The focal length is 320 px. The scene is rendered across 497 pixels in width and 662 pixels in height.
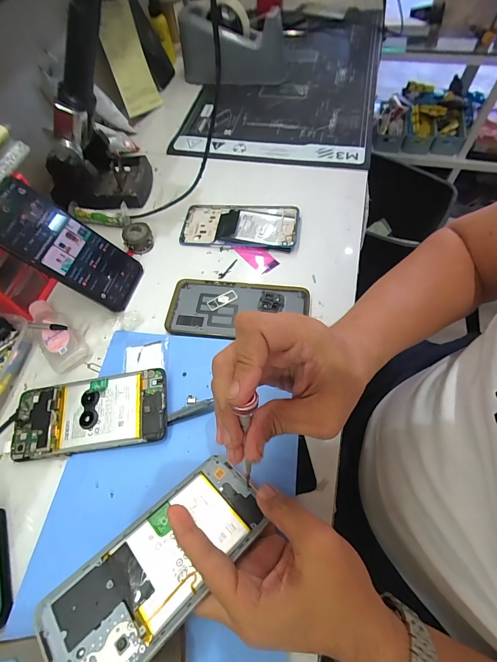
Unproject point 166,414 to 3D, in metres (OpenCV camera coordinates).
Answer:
(-0.081, 0.082, 0.313)

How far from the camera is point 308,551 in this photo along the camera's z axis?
209 mm

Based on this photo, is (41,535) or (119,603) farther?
(41,535)

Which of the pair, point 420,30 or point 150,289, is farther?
point 420,30

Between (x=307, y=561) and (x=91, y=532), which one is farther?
(x=91, y=532)

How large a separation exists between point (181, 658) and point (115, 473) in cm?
14.9

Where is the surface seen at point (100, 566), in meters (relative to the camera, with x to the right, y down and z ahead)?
(-0.108, 0.172, 0.233)

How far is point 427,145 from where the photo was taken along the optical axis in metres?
1.217

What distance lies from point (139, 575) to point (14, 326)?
0.311m

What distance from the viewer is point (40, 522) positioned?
29.8 cm

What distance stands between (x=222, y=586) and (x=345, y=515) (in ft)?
0.798

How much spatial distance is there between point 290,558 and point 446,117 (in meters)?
1.581

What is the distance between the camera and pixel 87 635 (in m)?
0.205

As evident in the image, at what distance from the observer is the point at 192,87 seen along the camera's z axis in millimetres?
707

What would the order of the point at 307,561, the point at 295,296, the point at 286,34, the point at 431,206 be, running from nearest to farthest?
1. the point at 307,561
2. the point at 295,296
3. the point at 286,34
4. the point at 431,206

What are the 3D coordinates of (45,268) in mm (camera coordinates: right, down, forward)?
(-223, -69, 351)

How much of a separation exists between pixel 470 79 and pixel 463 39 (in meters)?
0.165

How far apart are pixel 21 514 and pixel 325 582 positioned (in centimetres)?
28.1

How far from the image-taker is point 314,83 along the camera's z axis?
641 millimetres

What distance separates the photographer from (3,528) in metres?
0.293

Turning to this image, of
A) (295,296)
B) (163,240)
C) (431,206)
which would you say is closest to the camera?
(295,296)

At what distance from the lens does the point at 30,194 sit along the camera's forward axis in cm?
35.4

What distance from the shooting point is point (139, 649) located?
0.200m
